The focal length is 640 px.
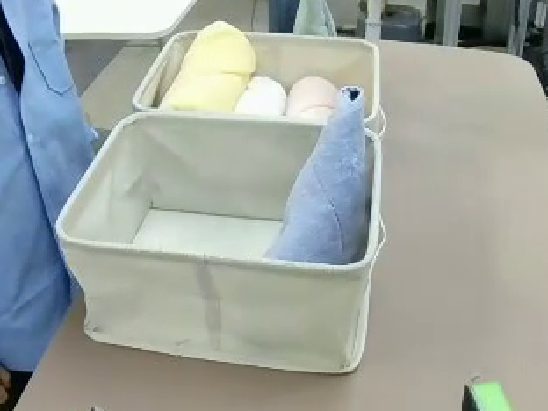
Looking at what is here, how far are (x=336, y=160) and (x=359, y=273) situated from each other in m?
0.130

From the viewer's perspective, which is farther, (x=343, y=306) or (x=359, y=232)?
(x=359, y=232)

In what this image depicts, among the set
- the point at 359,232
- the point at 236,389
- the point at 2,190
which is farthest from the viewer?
the point at 2,190

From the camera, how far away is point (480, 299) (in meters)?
0.662

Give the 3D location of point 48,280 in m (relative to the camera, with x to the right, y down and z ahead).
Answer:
(-0.297, 0.098, 0.800)

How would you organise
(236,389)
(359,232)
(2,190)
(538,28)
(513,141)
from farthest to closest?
(538,28) > (513,141) > (2,190) > (359,232) > (236,389)

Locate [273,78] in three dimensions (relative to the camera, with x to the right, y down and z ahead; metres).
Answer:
(0.000, -0.180, 0.890)

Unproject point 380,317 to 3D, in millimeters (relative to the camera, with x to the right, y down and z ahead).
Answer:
(110, 114, 642)

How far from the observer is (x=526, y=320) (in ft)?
2.085

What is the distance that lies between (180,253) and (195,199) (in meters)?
0.242

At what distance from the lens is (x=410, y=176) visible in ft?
2.733

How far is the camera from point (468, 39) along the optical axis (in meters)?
3.170

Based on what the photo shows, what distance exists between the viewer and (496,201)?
795mm

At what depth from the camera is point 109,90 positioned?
2958 millimetres

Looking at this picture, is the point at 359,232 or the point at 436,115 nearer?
the point at 359,232

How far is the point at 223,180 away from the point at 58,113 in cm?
23.8

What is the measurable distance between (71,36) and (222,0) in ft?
9.245

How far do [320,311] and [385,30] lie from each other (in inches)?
98.45

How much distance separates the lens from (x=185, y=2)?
1.414m

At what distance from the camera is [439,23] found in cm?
276.8

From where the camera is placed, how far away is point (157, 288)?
0.547 meters

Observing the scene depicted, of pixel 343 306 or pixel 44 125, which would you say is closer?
pixel 343 306

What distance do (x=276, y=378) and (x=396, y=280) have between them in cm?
18.5
